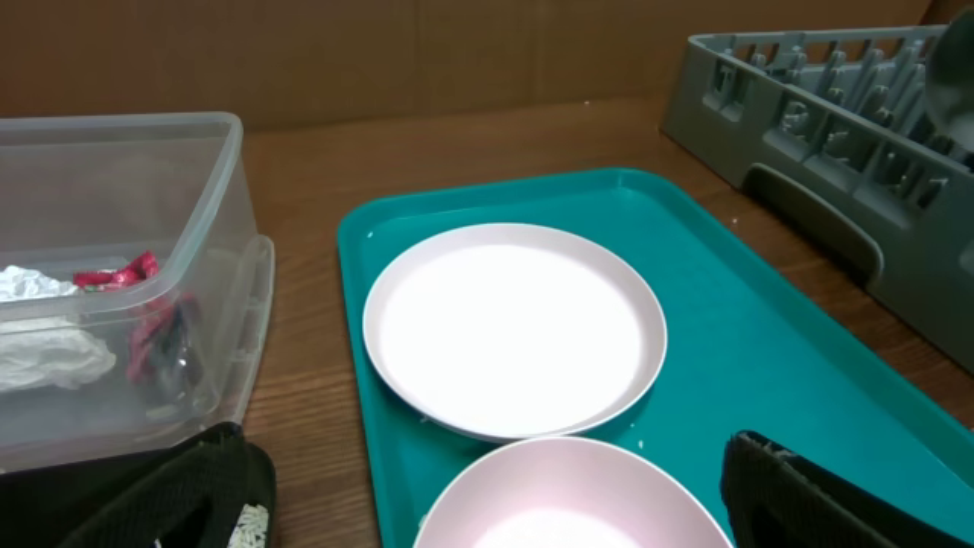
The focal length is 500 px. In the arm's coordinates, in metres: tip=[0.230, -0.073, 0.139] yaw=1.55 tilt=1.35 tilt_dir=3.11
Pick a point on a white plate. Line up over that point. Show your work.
White plate: pixel (515, 324)
Spot straight below the gripper: below the picture
Offset right in the picture: about 0.023 m
Offset up in the picture: about 0.179 m
Picture right, in the arm's axes = (cos(yaw), sin(yaw)) = (cos(1.55), sin(1.55)) = (0.021, 1.000)
Picture up, in the arm's axes = (-sin(yaw), cos(yaw)) = (-1.000, 0.021)
Move = offset right * picture right + offset up * picture up = 0.023 * (0.021, 1.000) + 0.179 * (-1.000, 0.021) = (-0.179, 0.027) m
New position = tip + move = (0.230, -0.073) + (-0.179, 0.027) = (0.051, -0.046) m
Length of the move = sqrt((-0.179)^2 + 0.027^2) = 0.181 m
Lined up to begin with (within 0.02 m)? 0.181 >= 0.02, so no
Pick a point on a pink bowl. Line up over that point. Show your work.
Pink bowl: pixel (559, 492)
Spot straight below the gripper: below the picture
Offset right in the picture: about 0.037 m
Offset up in the picture: about 0.056 m
Picture right, in the arm's axes = (cos(yaw), sin(yaw)) = (cos(1.55), sin(1.55)) = (0.021, 1.000)
Picture up, in the arm's axes = (-sin(yaw), cos(yaw)) = (-1.000, 0.021)
Move = offset right * picture right + offset up * picture up = 0.037 * (0.021, 1.000) + 0.056 * (-1.000, 0.021) = (-0.055, 0.038) m
New position = tip + move = (0.230, -0.073) + (-0.055, 0.038) = (0.175, -0.035) m
Length of the move = sqrt((-0.055)^2 + 0.038^2) = 0.067 m
Lined up to begin with (within 0.02 m)? 0.067 >= 0.02, so no
